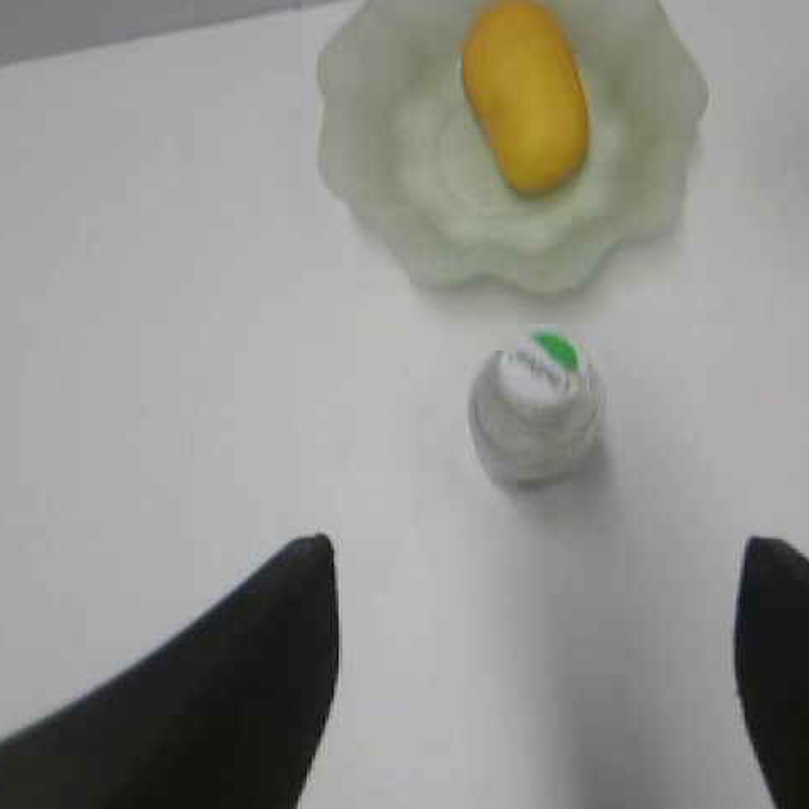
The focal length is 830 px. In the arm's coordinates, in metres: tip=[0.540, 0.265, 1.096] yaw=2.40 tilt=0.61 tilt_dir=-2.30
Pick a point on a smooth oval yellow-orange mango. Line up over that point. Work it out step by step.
Smooth oval yellow-orange mango: at (519, 66)
Spot straight below the gripper: (528, 583)
Offset right in the image ~ -0.007 m
Offset up in the image ~ 0.269 m
Image right, in the arm's axes = (cos(yaw), sin(yaw)) = (cos(2.40), sin(2.40)) = (-0.737, 0.675)
Image up, in the arm's axes = (-sin(yaw), cos(yaw)) = (-0.675, -0.737)
Move = offset right * image right + offset up * image up = -0.007 * (-0.737, 0.675) + 0.269 * (-0.675, -0.737) = (-0.176, -0.203) m
Goal = tip + move = (0.540, 0.265) + (-0.176, -0.203) = (0.364, 0.062) m
Length of the move = sqrt((-0.176)**2 + (-0.203)**2) = 0.269 m
Lined up before the move (within 0.02 m)? 0.269 >= 0.02, so no
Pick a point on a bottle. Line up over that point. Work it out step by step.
Bottle: at (538, 391)
Spot straight below the gripper: (528, 583)
Offset right in the image ~ 0.003 m
Offset up in the image ~ 0.066 m
Image right, in the arm's axes = (cos(yaw), sin(yaw)) = (cos(2.40), sin(2.40)) = (-0.737, 0.675)
Image up, in the arm's axes = (-sin(yaw), cos(yaw)) = (-0.675, -0.737)
Move = offset right * image right + offset up * image up = 0.003 * (-0.737, 0.675) + 0.066 * (-0.675, -0.737) = (-0.047, -0.047) m
Goal = tip + move = (0.540, 0.265) + (-0.047, -0.047) = (0.493, 0.218) m
Length of the move = sqrt((-0.047)**2 + (-0.047)**2) = 0.066 m
Lined up before the move (within 0.02 m)? 0.066 >= 0.02, so no
